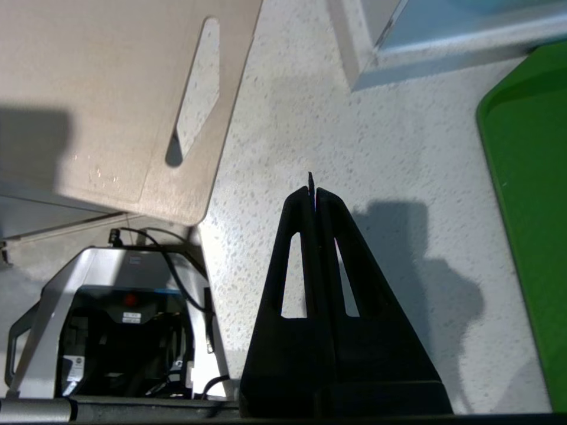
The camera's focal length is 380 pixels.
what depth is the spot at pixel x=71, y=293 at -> about 42.4 inches
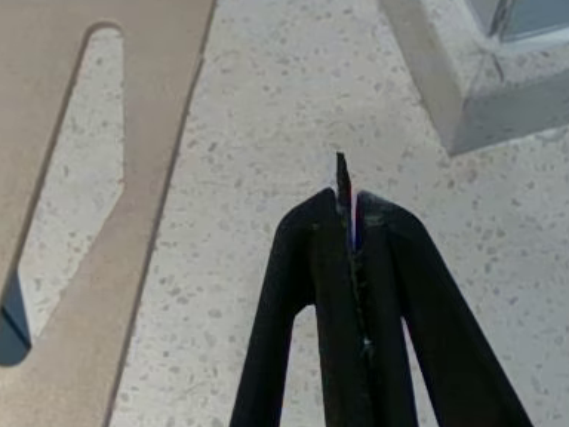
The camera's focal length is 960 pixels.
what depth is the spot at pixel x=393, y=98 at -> about 16.4 inches
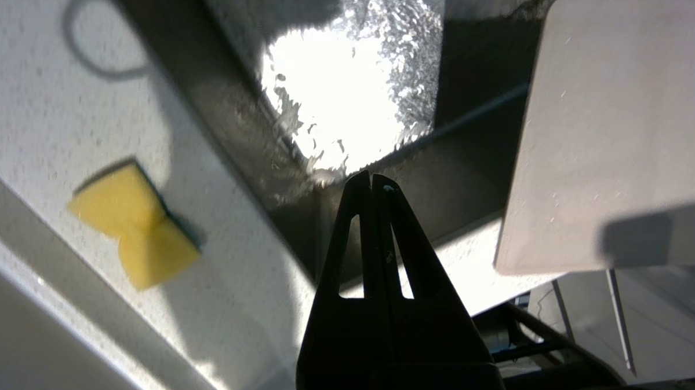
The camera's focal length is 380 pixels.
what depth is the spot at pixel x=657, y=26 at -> about 11.3 inches
